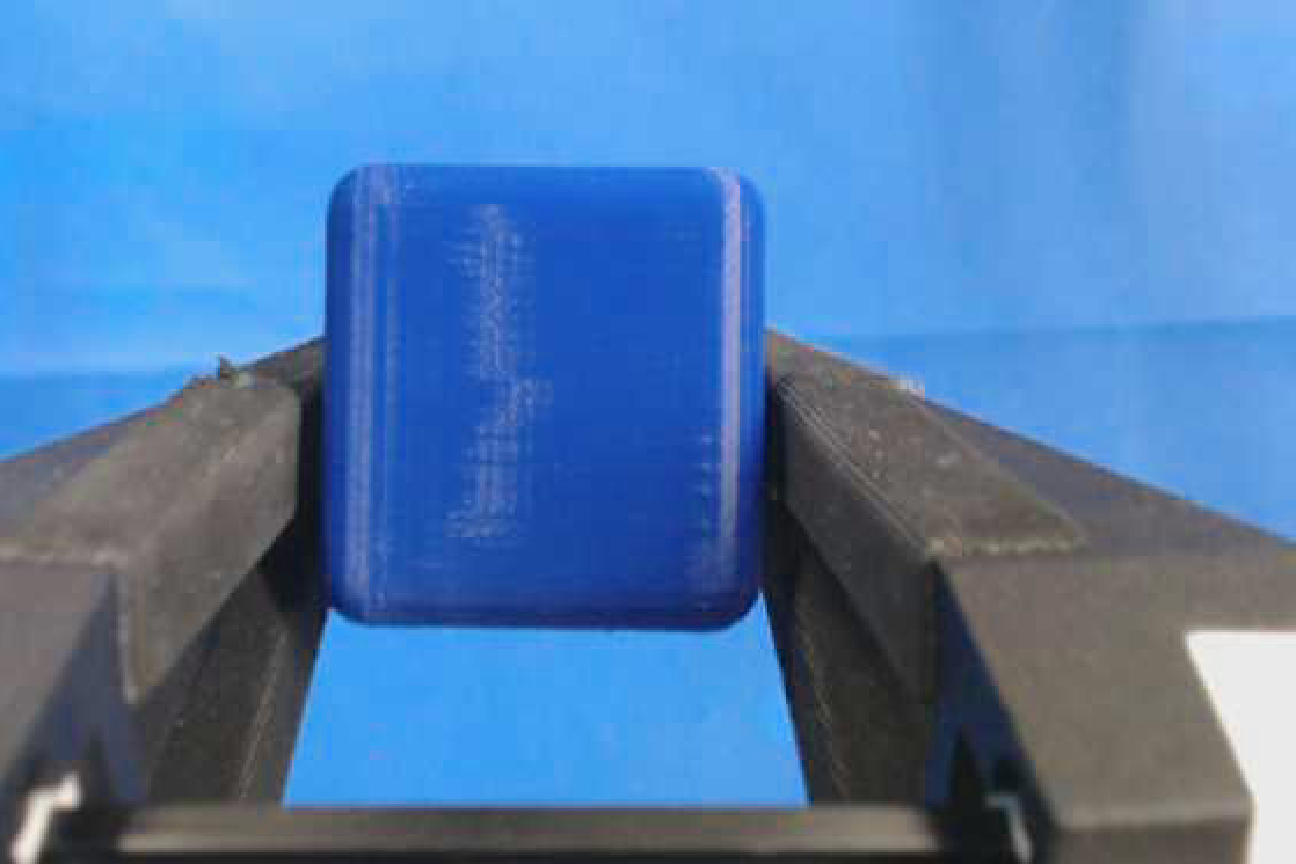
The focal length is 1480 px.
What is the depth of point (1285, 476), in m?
0.33
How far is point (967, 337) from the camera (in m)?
0.34
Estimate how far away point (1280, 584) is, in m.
0.09
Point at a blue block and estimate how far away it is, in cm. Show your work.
Position in the image: (543, 397)
Edges: (540, 626), (547, 167)
Span in the image = √((547 - 540)² + (626 - 167)²) = 459 px
Real span ≈ 4.0 cm
Distance from the camera = focal length · real span / span in the image = 1480 · 4.0 / 459 = 12.9 cm
